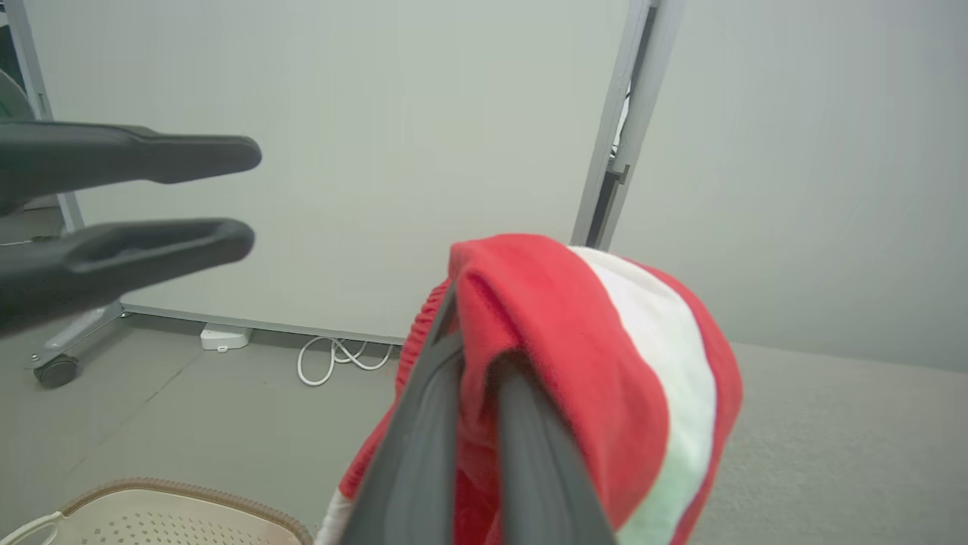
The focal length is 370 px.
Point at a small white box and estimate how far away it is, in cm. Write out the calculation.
Location: (223, 337)
Edge pixels: (200, 335), (248, 341)
Size in pixels = sqrt((248 - 200)^2 + (341 - 335)^2) = 48 px
Real size ≈ 10.1 cm
Depth = focal length * real size / size in pixels = 370 * 10.1 / 48 = 77.9 cm
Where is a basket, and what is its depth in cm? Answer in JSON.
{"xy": [139, 512], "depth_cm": 41.0}
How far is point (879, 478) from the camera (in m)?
0.26
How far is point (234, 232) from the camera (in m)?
0.13
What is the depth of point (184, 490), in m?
0.40
